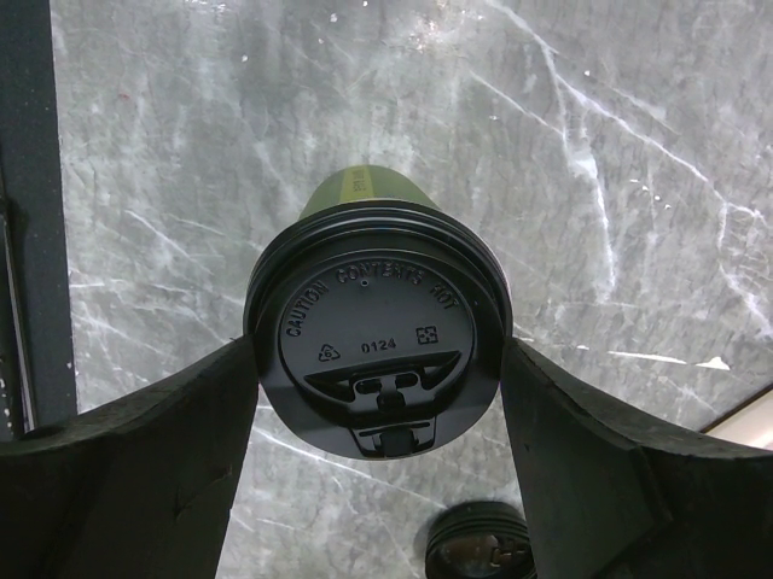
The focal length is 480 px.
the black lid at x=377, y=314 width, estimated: 8 centimetres.
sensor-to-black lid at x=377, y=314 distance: 14 centimetres.
